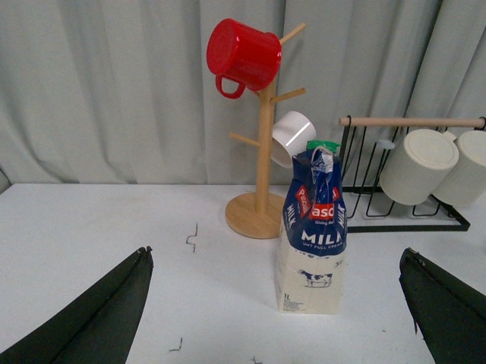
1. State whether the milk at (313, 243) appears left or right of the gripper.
From what I can see, right.
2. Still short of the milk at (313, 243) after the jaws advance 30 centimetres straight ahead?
No
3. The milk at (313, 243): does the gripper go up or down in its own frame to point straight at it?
It's down in the gripper's frame.
